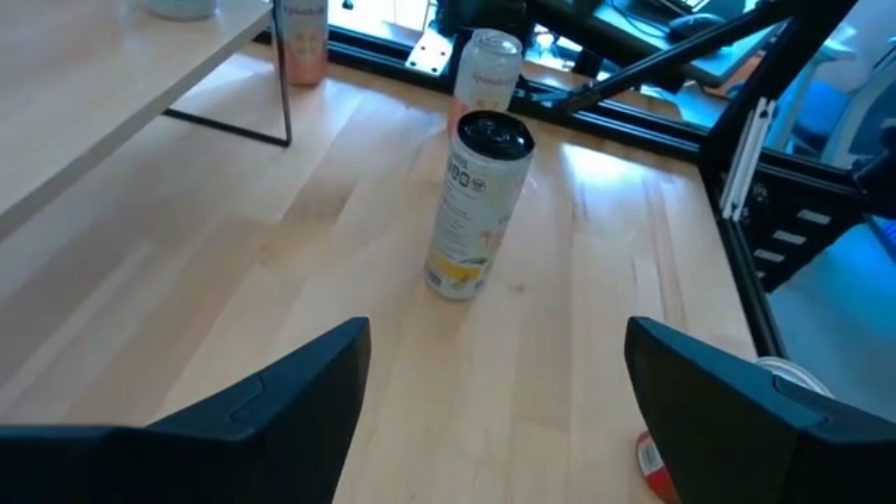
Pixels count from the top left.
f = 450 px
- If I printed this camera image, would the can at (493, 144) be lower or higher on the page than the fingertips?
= higher
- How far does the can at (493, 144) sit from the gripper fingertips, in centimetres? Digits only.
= 20.9
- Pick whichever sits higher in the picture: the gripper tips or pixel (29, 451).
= the gripper tips
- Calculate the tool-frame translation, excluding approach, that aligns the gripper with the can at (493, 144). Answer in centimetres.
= right by 1.6 and up by 2.3
